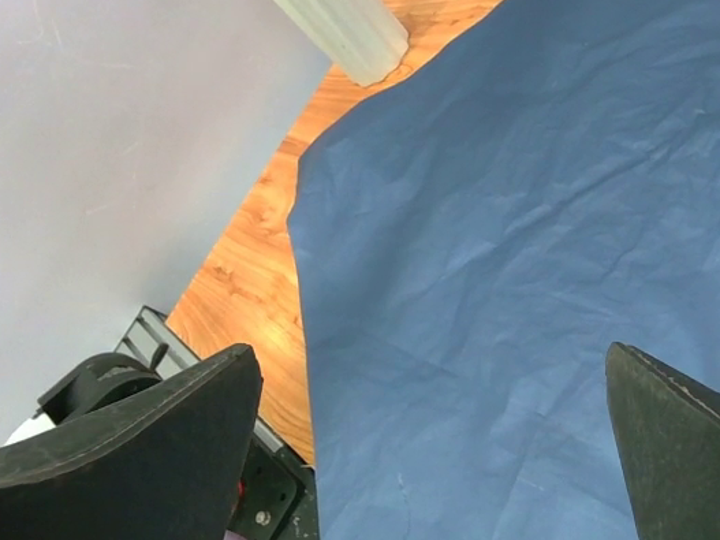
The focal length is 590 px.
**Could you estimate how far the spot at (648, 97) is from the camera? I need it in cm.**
40.3 cm.

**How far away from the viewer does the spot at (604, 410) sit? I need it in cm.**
32.4 cm.

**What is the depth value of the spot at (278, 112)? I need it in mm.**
783 mm.

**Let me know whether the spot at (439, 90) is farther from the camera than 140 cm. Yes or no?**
No.

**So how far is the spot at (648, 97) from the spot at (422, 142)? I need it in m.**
0.205 m.

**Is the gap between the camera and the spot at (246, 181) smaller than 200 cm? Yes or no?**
Yes.

